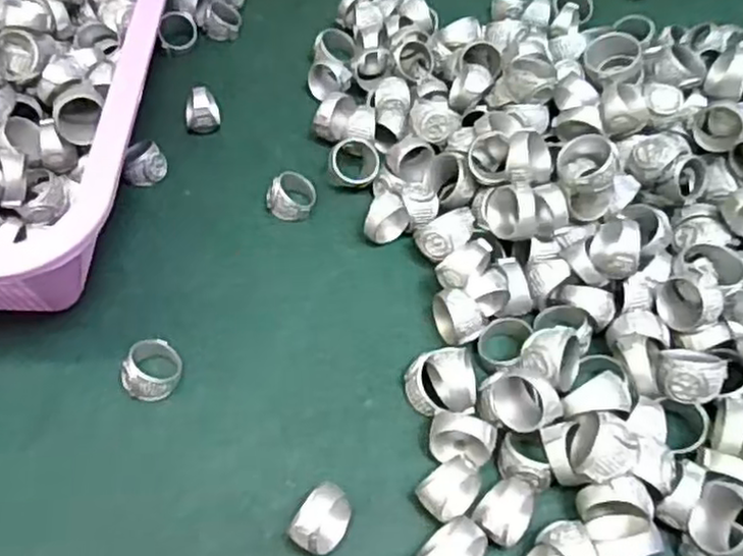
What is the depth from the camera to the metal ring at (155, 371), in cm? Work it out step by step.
Edge pixels: (151, 338), (151, 403)
True span parallel to the image plane ~ 2.8 cm
Span in pixels = 403 - 338 = 65 px
Focal length ~ 720 px
Distance = focal length * true span / span in pixels = 720 * 2.8 / 65 = 31.0 cm
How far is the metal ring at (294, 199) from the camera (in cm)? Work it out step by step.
Edge pixels: (291, 170), (291, 222)
True span parallel to the image plane ~ 2.7 cm
Span in pixels = 222 - 170 = 52 px
Distance = focal length * true span / span in pixels = 720 * 2.7 / 52 = 37.4 cm
